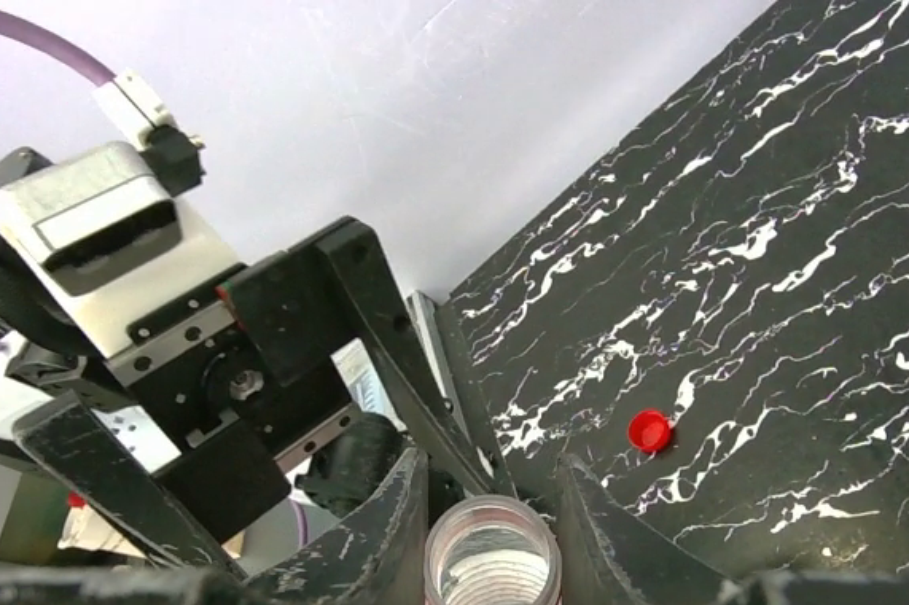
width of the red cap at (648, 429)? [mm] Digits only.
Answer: 33
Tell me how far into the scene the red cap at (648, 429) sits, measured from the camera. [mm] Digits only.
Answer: 501
